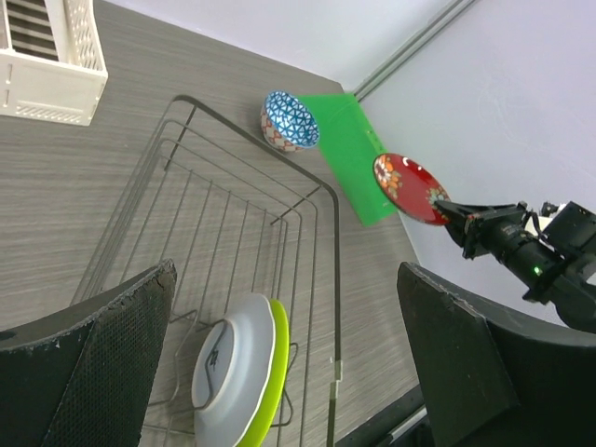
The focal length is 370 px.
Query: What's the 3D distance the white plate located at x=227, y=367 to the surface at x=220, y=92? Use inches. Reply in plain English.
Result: roughly 18.6in
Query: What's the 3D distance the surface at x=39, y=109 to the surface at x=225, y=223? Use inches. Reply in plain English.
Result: roughly 9.8in
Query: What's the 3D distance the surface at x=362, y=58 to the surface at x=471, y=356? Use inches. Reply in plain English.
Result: roughly 35.8in
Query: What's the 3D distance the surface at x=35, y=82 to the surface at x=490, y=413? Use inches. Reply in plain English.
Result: roughly 18.0in
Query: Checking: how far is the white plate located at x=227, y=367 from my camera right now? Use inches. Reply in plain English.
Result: Around 12.2in.
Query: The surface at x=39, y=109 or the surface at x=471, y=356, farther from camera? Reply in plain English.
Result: My answer is the surface at x=39, y=109.
